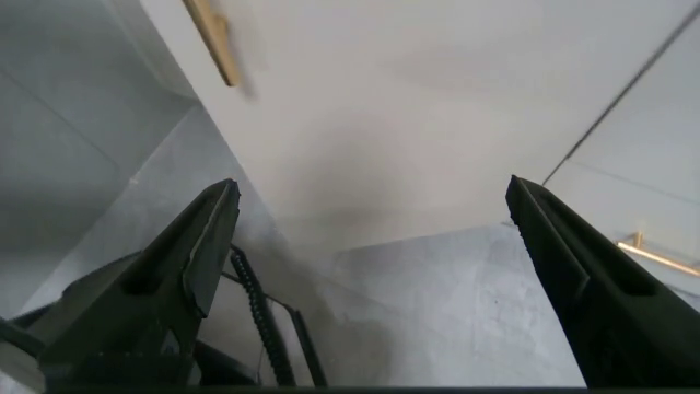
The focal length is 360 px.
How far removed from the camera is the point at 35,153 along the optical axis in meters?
0.691

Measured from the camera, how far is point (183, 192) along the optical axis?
876 mm

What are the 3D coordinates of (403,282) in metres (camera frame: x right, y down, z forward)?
(0.111, 0.179, 0.733)

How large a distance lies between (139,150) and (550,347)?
3.303 feet

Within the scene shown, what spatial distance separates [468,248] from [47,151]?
88.1 cm

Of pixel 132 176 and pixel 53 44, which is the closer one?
pixel 53 44

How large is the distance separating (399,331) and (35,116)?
80.5 centimetres

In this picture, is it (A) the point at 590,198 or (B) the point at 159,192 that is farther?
(B) the point at 159,192

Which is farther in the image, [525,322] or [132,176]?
[132,176]

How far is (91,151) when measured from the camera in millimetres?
788

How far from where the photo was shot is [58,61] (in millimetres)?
663

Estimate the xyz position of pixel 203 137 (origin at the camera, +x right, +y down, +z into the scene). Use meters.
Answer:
(-0.373, -0.150, 0.916)

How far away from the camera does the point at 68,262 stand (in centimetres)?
85.3

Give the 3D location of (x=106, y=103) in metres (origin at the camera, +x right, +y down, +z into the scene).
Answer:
(-0.530, -0.202, 0.773)

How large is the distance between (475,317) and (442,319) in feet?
0.206

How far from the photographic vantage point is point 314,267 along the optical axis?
76.7 centimetres

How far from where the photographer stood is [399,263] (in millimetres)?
751

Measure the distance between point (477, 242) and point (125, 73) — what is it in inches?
33.54

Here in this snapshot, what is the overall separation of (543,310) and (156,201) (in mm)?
889

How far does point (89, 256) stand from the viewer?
0.860 m

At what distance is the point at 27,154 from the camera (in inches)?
26.80
